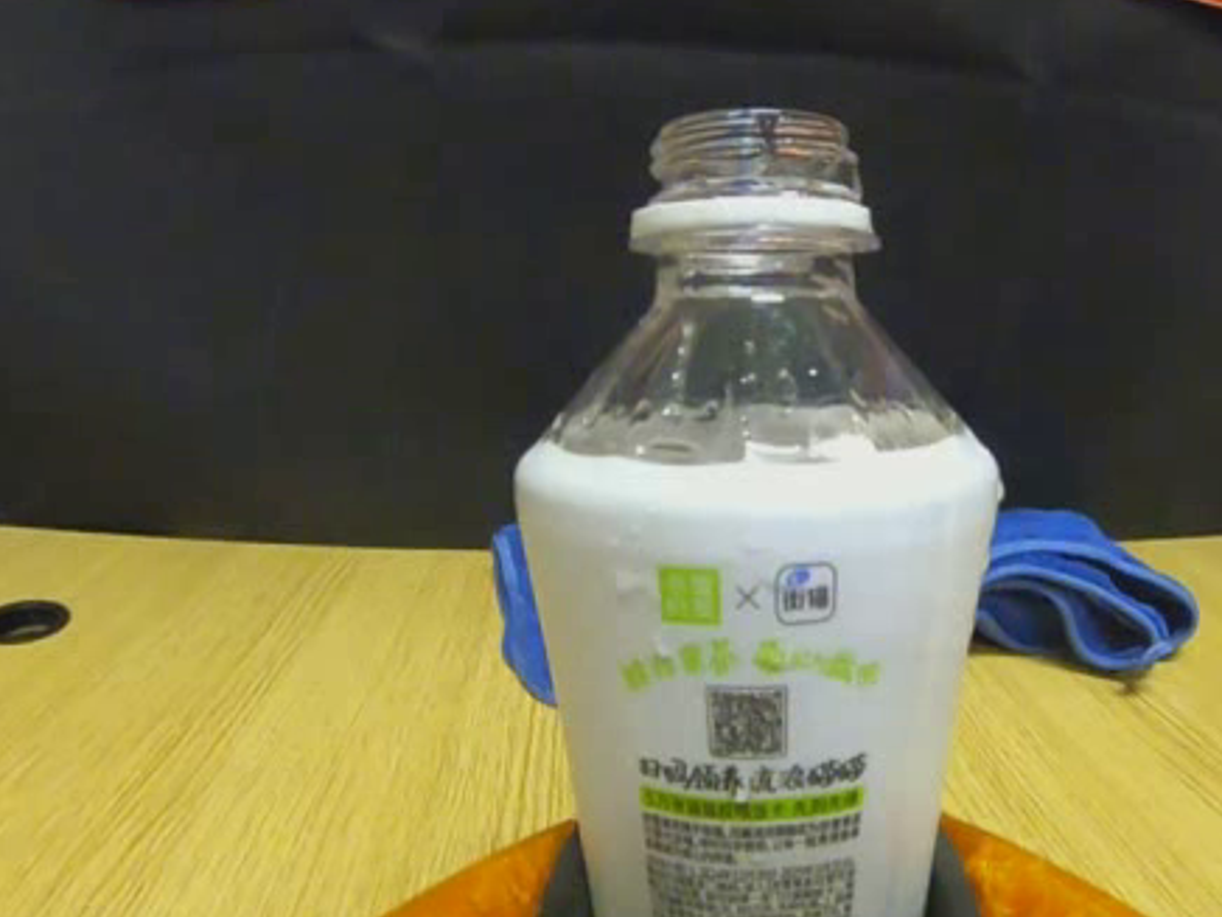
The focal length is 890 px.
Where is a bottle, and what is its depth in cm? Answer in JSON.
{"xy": [758, 486], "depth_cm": 8.2}
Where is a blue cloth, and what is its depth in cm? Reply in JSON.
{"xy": [1080, 607], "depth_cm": 34.7}
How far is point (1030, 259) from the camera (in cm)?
43.2
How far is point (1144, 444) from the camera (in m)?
0.489
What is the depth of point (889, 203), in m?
0.412
